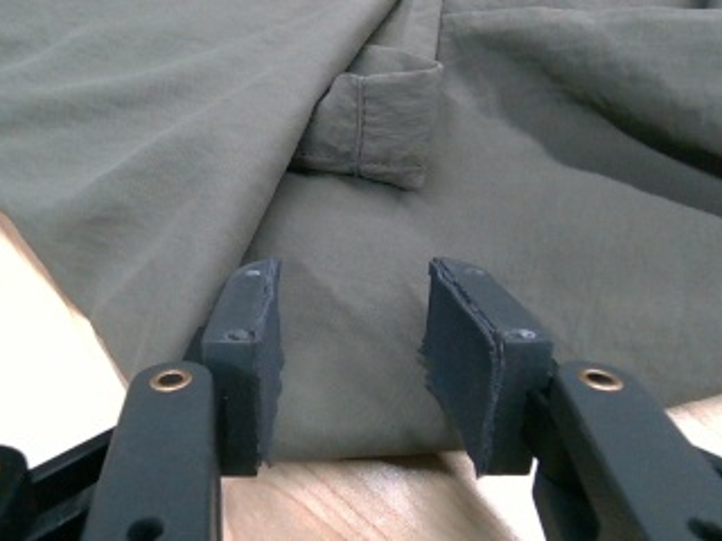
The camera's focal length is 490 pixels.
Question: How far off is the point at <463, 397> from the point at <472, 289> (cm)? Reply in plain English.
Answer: Taking depth into account, the point at <472, 289> and the point at <463, 397> are 1.8 centimetres apart.

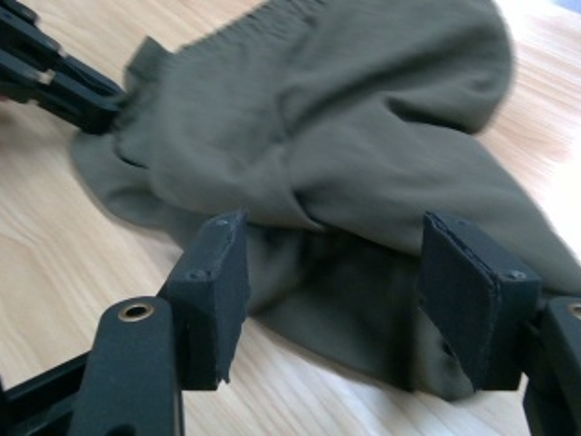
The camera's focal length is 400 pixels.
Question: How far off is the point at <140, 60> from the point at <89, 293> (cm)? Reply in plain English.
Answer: Taking depth into account, the point at <89, 293> and the point at <140, 60> are 16.3 centimetres apart.

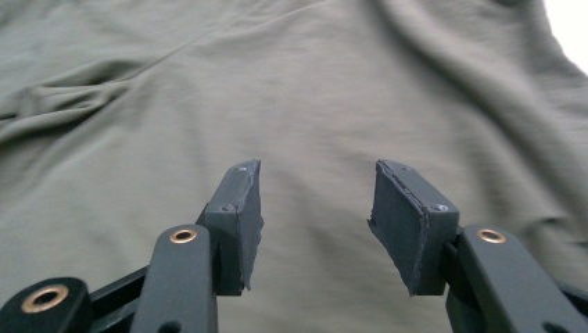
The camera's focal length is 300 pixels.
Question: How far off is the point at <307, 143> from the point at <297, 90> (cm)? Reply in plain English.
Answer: Taking depth into account, the point at <297, 90> and the point at <307, 143> are 4.6 centimetres apart.

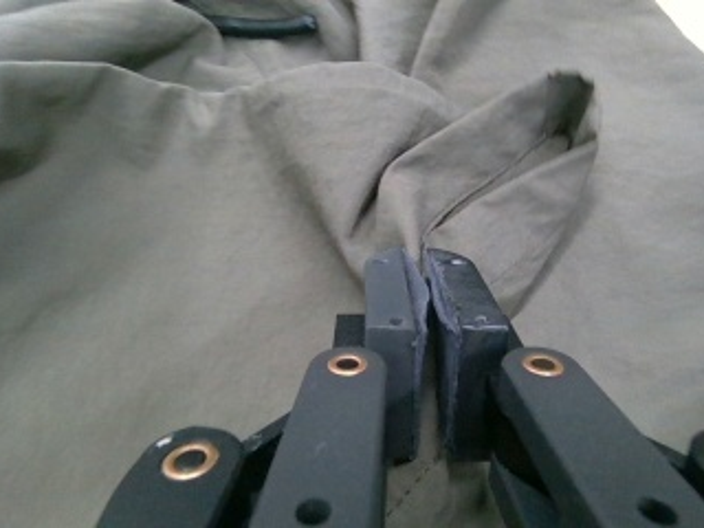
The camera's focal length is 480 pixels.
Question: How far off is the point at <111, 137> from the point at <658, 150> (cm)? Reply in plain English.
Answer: Taking depth into account, the point at <658, 150> and the point at <111, 137> are 17.7 centimetres apart.

